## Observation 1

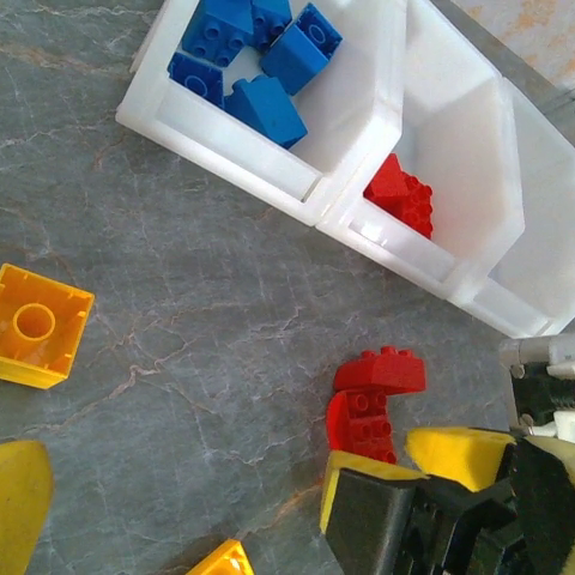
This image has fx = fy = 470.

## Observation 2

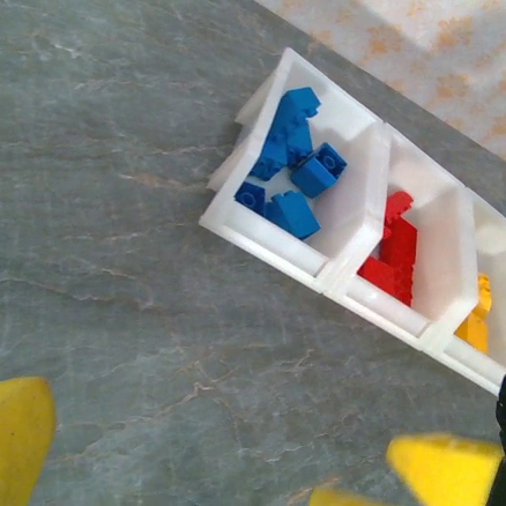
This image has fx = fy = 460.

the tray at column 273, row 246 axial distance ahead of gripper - 0.25 m
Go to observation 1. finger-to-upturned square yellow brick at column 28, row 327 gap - 0.11 m
